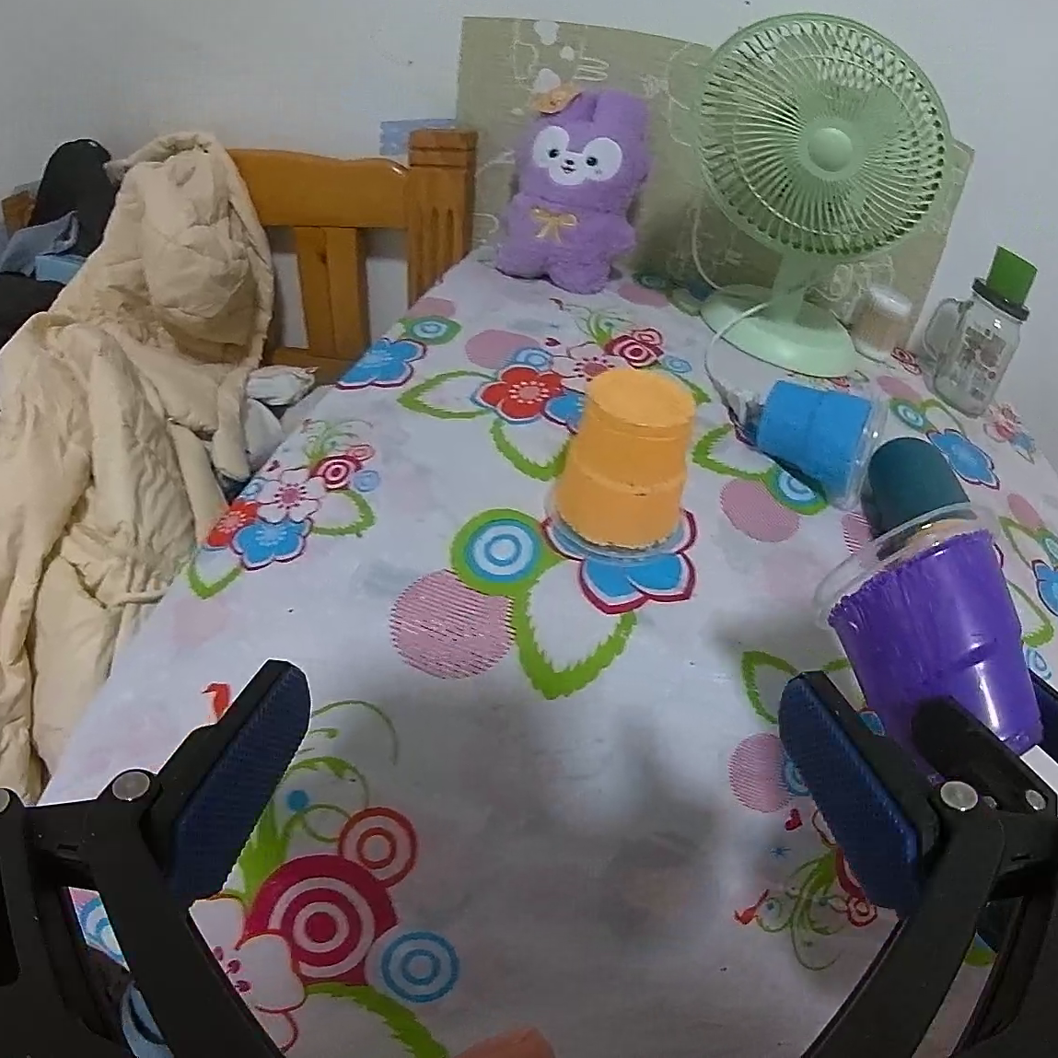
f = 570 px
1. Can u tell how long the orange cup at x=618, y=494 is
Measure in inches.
I'd say 3.5 inches.
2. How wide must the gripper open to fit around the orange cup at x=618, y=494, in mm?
Around 58 millimeters, I'd say.
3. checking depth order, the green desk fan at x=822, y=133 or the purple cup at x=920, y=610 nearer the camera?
Going with the purple cup.
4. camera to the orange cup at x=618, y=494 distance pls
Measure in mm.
I'd estimate 268 millimeters.
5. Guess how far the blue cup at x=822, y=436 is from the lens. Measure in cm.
About 32.5 centimeters.
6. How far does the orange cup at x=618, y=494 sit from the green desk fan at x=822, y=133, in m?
The distance is about 0.316 meters.
